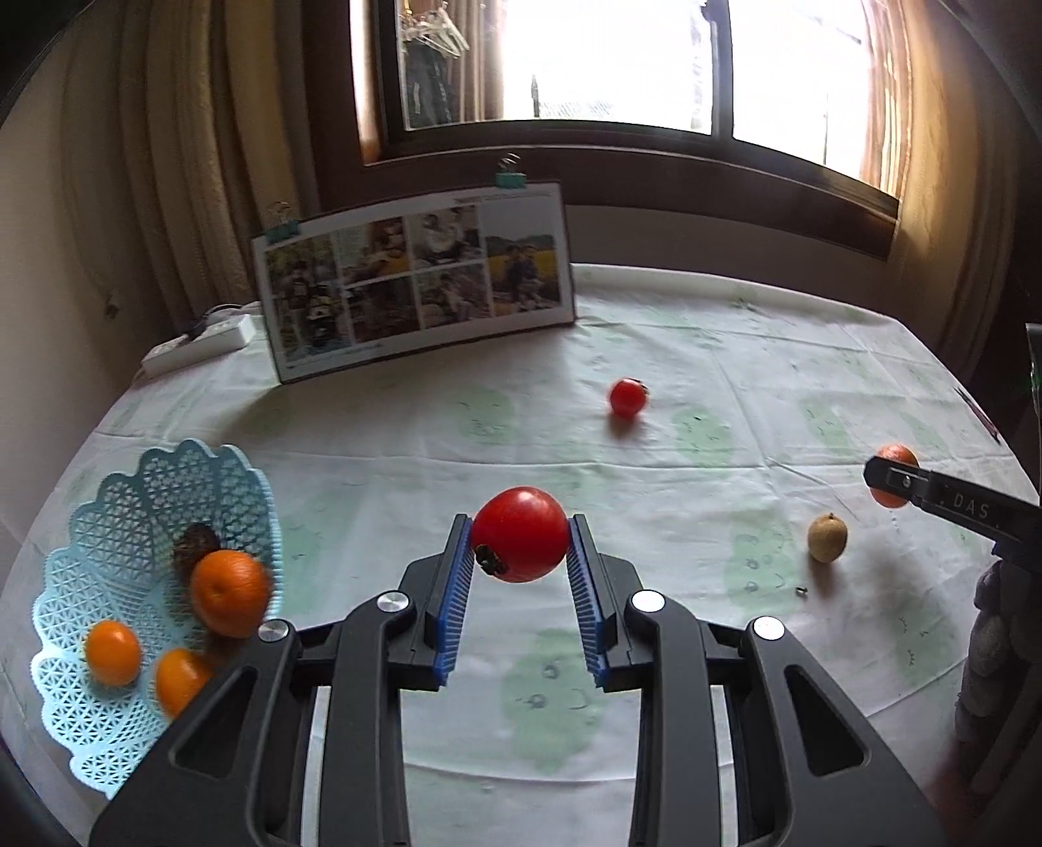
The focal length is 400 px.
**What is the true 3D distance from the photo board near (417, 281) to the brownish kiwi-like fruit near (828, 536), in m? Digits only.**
0.361

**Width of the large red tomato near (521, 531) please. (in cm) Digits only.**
2.9

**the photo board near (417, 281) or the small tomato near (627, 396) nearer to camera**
small tomato

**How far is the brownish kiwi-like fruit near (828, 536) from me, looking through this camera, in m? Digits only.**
0.163

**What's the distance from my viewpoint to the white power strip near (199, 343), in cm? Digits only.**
37.9

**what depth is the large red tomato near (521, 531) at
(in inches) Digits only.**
4.2

